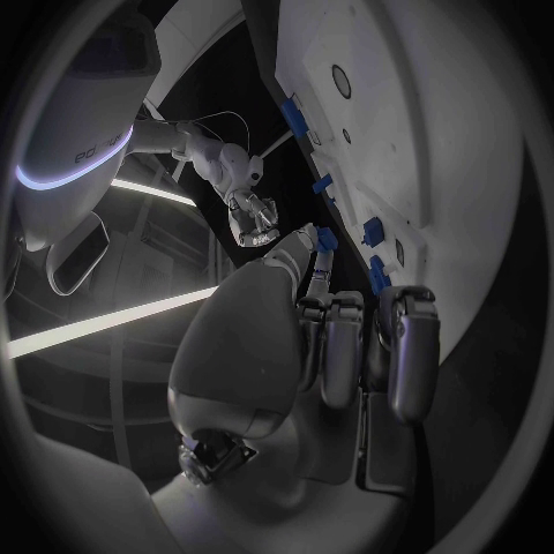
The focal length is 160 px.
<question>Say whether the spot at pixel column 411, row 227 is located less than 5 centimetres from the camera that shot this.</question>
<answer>no</answer>
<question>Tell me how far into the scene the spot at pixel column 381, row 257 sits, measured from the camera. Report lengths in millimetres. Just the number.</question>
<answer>212</answer>
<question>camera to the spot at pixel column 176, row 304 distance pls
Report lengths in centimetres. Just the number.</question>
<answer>160.8</answer>
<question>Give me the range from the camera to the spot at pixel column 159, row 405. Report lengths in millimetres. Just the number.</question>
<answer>1616</answer>
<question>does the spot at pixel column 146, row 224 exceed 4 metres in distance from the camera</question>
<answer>no</answer>
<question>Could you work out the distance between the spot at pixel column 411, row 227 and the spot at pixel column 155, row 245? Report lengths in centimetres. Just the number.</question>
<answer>299.5</answer>
